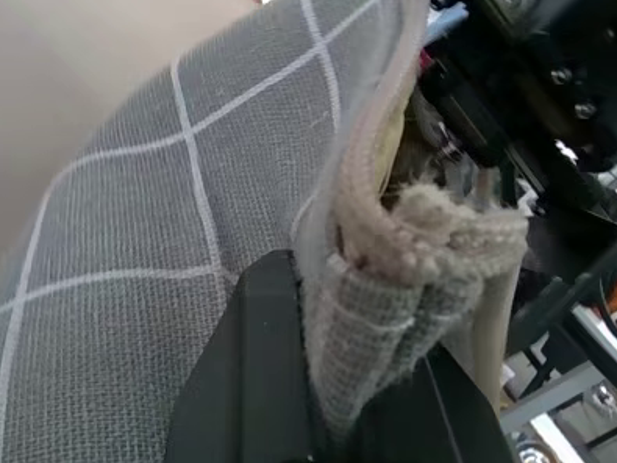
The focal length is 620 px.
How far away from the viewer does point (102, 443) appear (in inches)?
3.16

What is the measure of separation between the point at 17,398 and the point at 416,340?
56 millimetres

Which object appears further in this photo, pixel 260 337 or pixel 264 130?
pixel 264 130

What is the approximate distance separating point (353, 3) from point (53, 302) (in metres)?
0.087

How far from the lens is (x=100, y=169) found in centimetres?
12.8

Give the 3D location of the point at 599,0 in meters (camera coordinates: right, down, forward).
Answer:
(0.068, -0.055, 0.151)

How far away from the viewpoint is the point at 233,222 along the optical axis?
11.5 cm

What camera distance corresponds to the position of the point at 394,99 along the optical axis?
0.271 ft

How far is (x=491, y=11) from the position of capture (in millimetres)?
154

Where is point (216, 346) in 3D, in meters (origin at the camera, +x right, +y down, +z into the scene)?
(-0.010, 0.013, 0.069)

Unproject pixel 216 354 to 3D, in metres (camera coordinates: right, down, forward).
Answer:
(-0.010, 0.014, 0.067)

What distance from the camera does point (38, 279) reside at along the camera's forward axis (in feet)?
0.339

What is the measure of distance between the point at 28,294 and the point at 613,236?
13.9cm

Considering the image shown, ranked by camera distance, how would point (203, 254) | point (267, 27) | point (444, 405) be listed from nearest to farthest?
point (444, 405) → point (203, 254) → point (267, 27)

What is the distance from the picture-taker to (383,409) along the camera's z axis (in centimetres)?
6.2

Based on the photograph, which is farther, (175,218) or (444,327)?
(175,218)

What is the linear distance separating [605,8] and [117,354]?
0.136m

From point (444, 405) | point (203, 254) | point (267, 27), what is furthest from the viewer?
point (267, 27)

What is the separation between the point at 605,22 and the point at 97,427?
0.472 feet

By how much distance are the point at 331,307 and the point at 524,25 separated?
0.121 meters

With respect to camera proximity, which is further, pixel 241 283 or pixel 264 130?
pixel 264 130

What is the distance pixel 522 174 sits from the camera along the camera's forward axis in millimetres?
170

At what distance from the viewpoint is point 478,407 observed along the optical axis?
0.064 meters
